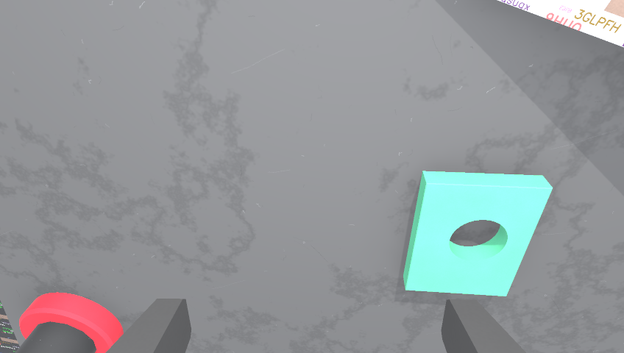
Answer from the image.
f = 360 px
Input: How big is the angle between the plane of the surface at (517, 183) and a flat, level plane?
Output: 88°
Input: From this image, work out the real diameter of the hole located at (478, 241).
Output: 3.7 centimeters
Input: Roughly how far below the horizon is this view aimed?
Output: 57°
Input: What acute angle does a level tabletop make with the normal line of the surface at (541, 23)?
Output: 90°
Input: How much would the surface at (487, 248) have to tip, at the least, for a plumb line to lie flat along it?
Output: 0°
